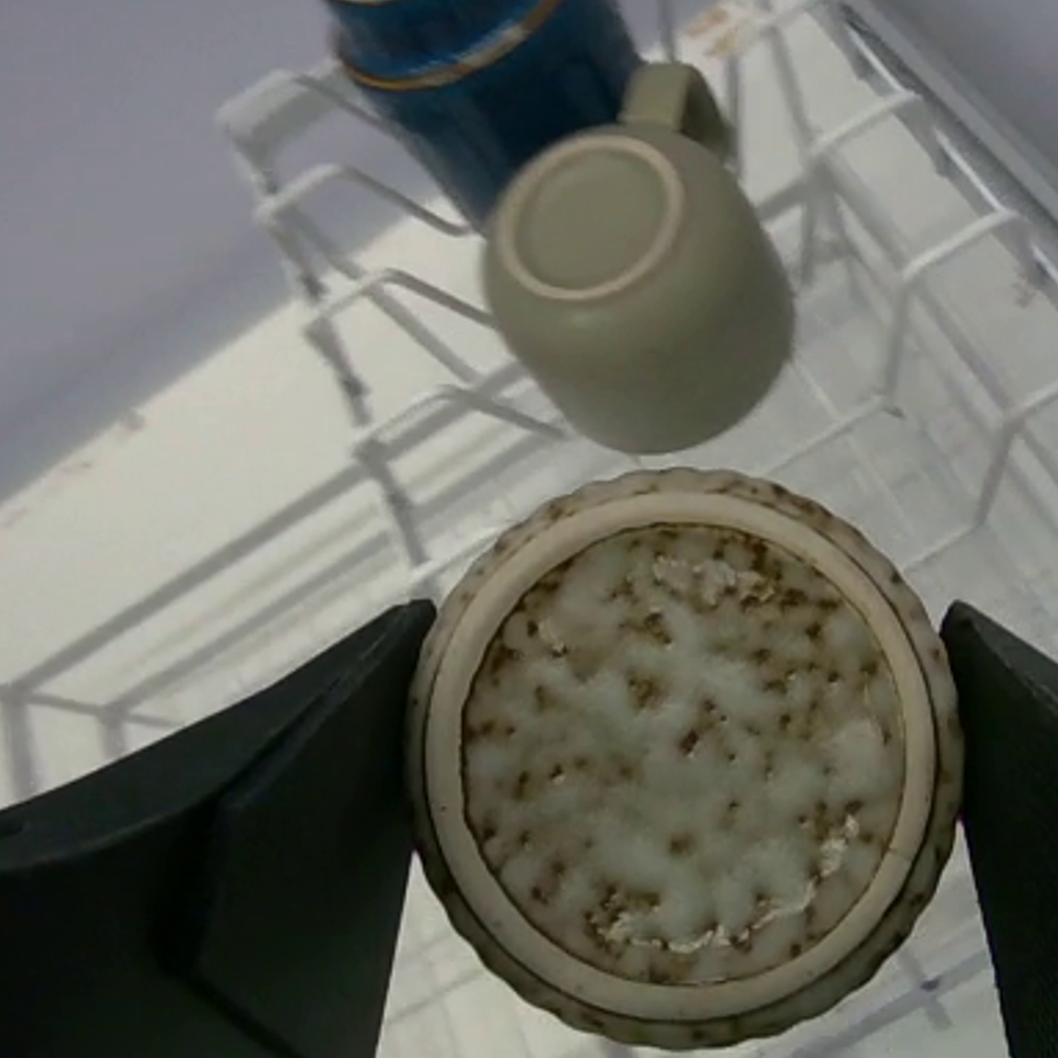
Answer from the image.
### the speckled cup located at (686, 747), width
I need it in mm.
60 millimetres

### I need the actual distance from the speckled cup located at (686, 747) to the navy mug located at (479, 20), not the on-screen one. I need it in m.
0.175 metres

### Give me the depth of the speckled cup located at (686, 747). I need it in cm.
12.0 centimetres

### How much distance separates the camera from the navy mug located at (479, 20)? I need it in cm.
23.1 centimetres

